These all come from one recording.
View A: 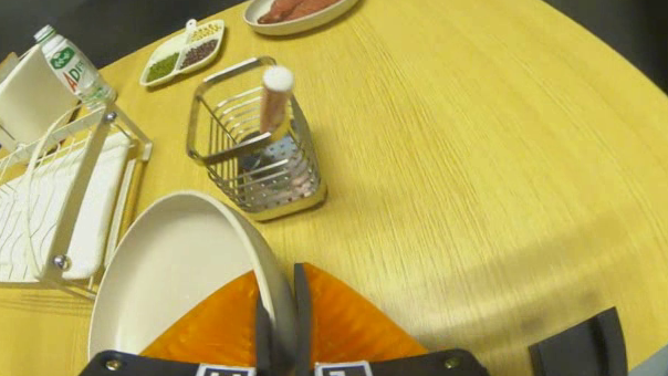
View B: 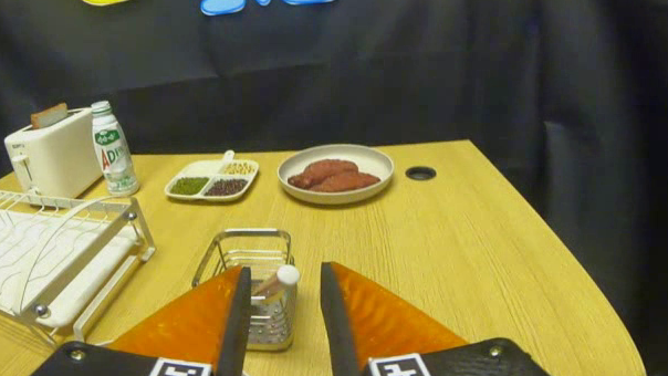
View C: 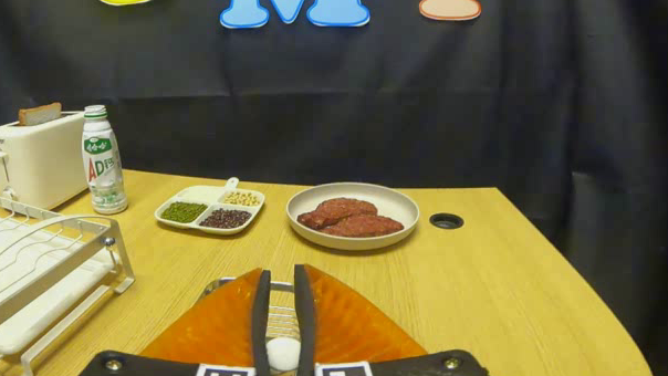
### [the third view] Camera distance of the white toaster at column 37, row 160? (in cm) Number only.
42.9

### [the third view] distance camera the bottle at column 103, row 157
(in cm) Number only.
47.5

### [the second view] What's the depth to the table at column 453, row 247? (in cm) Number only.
43.4

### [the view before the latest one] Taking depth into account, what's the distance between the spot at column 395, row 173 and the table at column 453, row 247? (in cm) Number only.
25.8

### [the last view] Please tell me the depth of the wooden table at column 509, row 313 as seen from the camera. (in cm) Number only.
32.9

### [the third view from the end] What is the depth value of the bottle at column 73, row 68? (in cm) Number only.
44.2

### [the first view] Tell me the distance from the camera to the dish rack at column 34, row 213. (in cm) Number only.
38.4

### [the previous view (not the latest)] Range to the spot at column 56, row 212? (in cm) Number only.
52.4

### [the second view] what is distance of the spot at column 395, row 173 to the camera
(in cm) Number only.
66.0

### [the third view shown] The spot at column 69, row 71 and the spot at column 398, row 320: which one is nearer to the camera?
spot at column 398, row 320

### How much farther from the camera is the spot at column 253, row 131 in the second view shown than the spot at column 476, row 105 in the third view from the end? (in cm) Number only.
59.6

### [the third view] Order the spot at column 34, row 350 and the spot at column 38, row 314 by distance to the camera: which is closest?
spot at column 34, row 350

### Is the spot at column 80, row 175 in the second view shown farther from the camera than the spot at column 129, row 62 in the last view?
No

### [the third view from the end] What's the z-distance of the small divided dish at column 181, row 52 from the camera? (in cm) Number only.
52.9

